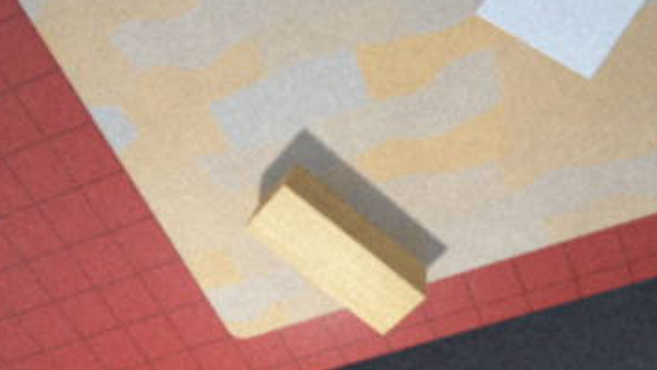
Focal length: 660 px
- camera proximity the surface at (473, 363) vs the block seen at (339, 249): The block seen at (339, 249).
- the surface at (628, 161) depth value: 45 cm.
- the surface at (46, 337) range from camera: 62 cm.
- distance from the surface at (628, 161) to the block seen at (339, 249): 22 cm.
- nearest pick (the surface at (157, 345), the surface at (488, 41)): The surface at (488, 41).
